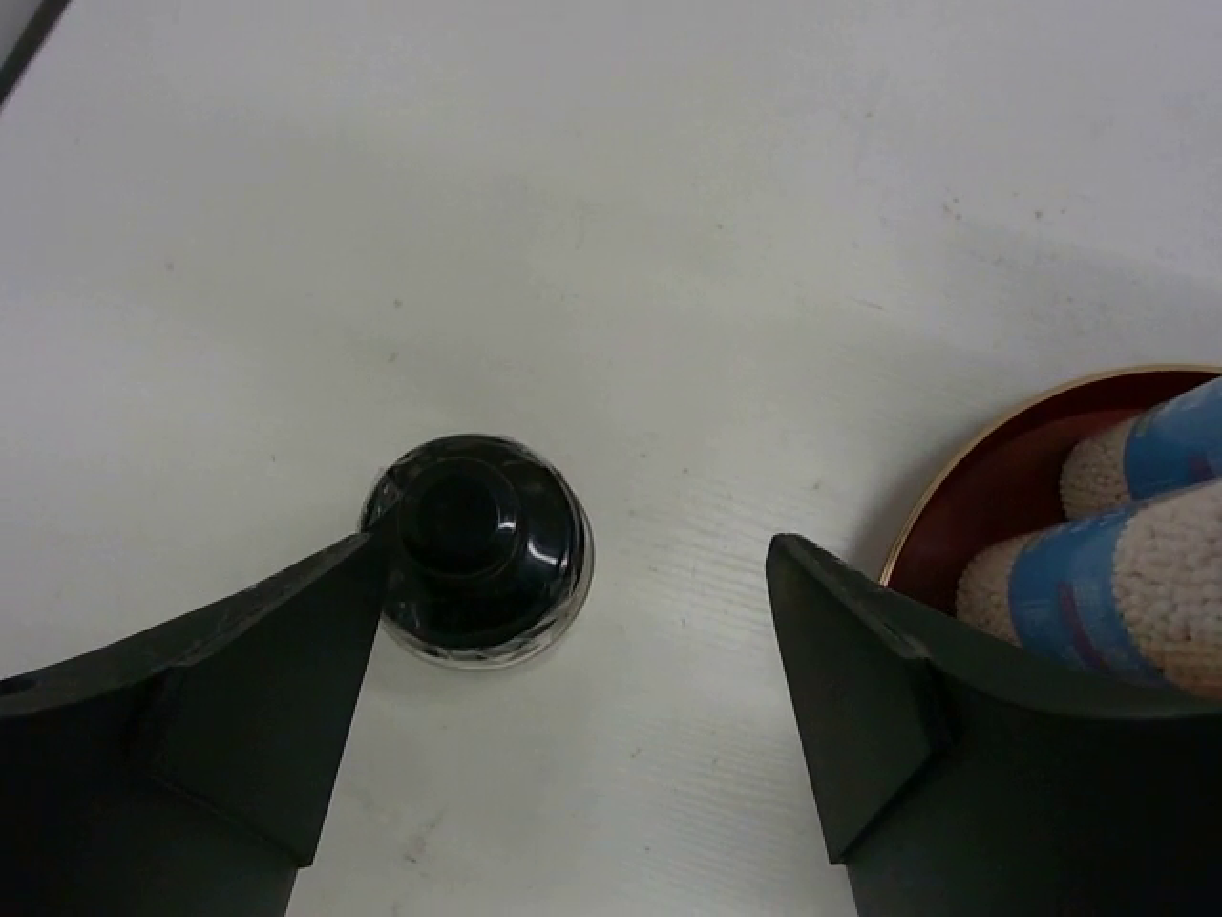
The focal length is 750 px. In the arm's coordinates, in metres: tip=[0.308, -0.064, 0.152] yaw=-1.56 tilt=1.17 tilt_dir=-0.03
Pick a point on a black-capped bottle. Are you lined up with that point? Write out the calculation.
Black-capped bottle: at (474, 545)
Spot straight below the gripper: (565, 574)
Gap right in the picture ≈ -0.020 m
Gap up in the picture ≈ 0.001 m
Picture right, in the arm's axes = (cos(yaw), sin(yaw)) = (cos(-1.56), sin(-1.56)) = (0.011, -1.000)
Picture up, in the arm's axes = (-sin(yaw), cos(yaw)) = (1.000, 0.011)
Move = gap right × picture right + gap up × picture up = -0.020 × (0.011, -1.000) + 0.001 × (1.000, 0.011) = (0.001, 0.020) m
Goal = tip + move = (0.308, -0.064) + (0.001, 0.020) = (0.309, -0.044) m
Distance to move = √(0.001² + 0.020²) = 0.02002 m
Lined up (within 0.02 m)? 0.02002 ≥ 0.02, so no
